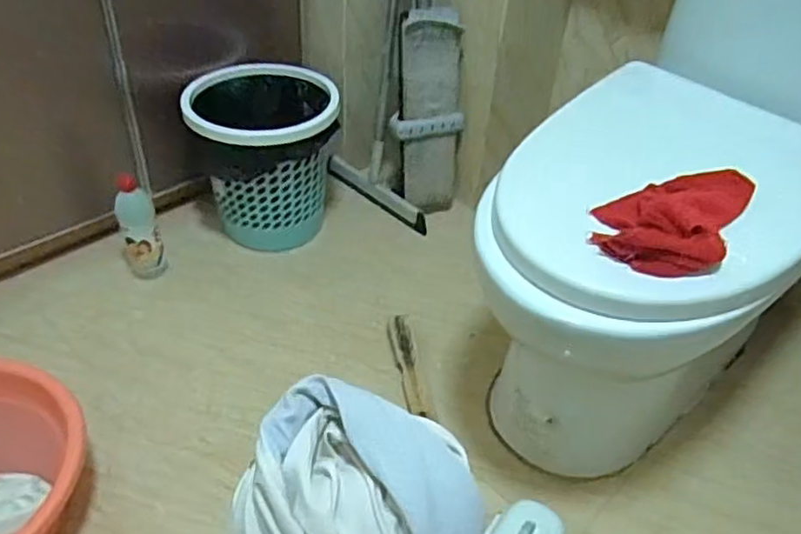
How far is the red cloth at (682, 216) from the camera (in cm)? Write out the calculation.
Edges: (590, 214), (755, 189)
True size ≈ 18.2 cm
Apparent size = √((755 - 590)² + (214 - 189)²) = 167 px
Focal length ≈ 670 px
Depth = focal length × true size / apparent size = 670 × 18.2 / 167 = 73.0 cm
